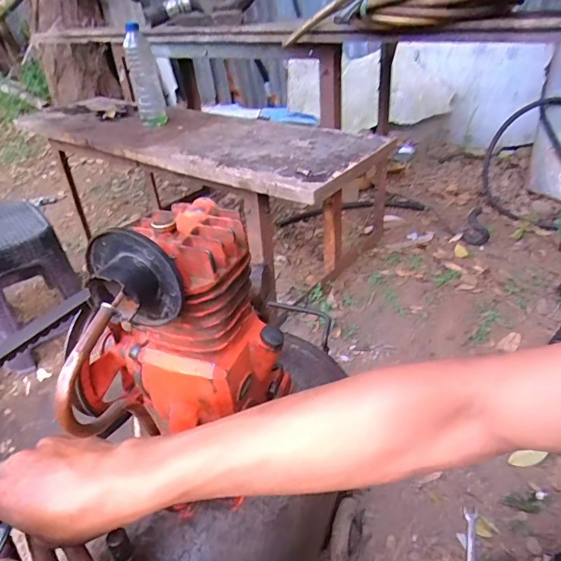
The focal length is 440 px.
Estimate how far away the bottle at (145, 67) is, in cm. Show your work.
Endpoints: (130, 21), (156, 125)
Real size ≈ 25.5 cm
Size in the image = √((156 - 130)² + (125 - 21)²) = 107 px
Depth = focal length · real size / size in the image = 440 · 25.5 / 107 = 104.9 cm
